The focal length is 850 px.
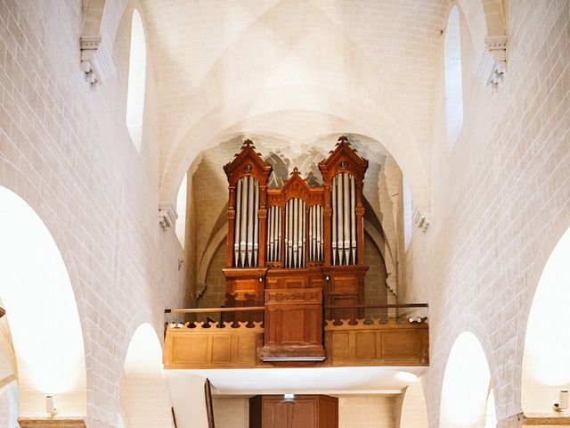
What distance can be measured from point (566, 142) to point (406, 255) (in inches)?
396

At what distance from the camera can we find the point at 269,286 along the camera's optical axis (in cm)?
1659

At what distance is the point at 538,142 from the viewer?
7.82 metres

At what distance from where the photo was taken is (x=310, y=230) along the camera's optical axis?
56.0ft

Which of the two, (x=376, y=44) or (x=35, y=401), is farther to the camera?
(x=376, y=44)

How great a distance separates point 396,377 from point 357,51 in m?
5.84

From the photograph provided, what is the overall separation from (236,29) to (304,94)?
212 centimetres

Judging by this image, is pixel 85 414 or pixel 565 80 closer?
pixel 565 80

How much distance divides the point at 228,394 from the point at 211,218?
397cm

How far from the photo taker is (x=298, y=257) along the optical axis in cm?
1686

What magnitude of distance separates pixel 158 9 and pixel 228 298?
19.6 feet

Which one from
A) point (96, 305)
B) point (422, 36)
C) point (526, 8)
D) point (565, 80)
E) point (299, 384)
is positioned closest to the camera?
point (565, 80)

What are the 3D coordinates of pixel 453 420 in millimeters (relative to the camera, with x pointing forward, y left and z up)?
(12805, -2551, -3117)

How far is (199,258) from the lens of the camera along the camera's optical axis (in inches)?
754

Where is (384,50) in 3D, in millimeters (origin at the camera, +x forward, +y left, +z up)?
(14016, -1643, 2704)

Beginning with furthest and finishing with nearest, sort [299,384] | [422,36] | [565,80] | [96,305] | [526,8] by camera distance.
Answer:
[299,384] → [422,36] → [96,305] → [526,8] → [565,80]

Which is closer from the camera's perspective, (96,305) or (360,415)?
(96,305)

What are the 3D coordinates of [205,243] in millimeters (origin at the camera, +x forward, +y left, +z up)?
(19172, 1804, -675)

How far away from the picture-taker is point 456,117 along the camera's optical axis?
12.8 meters

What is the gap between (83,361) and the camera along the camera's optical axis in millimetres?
9641

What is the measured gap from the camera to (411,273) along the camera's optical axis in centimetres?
1630

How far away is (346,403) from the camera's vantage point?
59.6 feet

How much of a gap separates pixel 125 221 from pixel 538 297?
5.90 metres
